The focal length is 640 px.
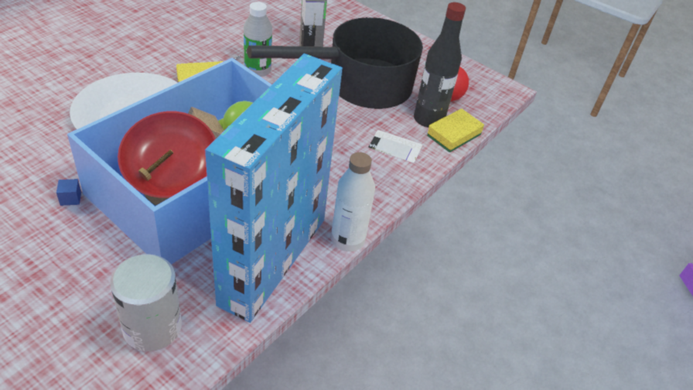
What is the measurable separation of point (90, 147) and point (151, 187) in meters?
0.117

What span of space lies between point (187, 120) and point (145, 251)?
0.659ft

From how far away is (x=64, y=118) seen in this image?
3.625 feet

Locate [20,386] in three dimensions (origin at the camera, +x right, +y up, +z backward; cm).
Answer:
(-38.7, -22.7, -76.6)

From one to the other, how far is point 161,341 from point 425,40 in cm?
88.8

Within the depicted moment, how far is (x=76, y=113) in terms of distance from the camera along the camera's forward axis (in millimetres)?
1089

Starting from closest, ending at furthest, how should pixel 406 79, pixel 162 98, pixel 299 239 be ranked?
1. pixel 299 239
2. pixel 162 98
3. pixel 406 79

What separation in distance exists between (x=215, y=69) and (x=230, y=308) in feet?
1.339

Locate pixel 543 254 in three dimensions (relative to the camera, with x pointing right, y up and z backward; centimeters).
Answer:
(64.3, -19.3, -210.5)

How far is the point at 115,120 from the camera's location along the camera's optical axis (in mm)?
950

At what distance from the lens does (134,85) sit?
117.0 centimetres

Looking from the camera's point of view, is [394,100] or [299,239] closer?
[299,239]

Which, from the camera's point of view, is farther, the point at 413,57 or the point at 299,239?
the point at 413,57

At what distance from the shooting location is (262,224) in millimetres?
756

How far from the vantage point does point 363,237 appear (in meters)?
0.958

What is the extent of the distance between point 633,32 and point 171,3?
5.767 ft

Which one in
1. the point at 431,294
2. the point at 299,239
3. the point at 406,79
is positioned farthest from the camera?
the point at 431,294

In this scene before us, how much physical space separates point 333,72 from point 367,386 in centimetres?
113.2

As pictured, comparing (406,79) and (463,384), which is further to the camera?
(463,384)

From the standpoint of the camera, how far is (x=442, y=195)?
2249 millimetres

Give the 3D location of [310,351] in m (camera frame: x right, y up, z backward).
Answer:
(-0.098, -0.429, -1.765)

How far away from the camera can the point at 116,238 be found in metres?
0.936

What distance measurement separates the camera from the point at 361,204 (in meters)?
0.893
